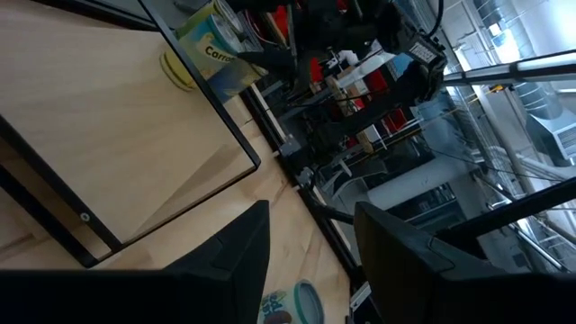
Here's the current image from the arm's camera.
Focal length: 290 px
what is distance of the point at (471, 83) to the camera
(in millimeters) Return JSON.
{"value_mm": 3026}
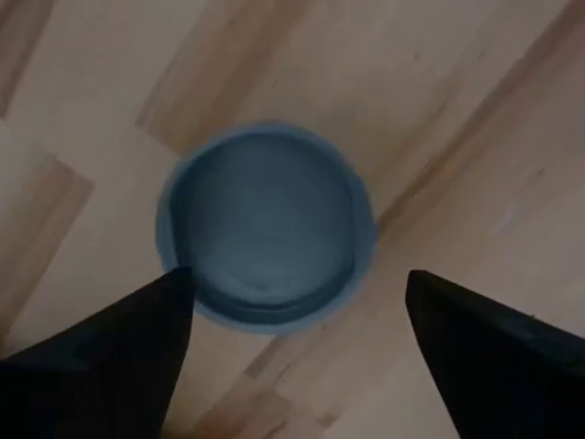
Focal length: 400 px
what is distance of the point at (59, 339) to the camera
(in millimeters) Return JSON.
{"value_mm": 63}
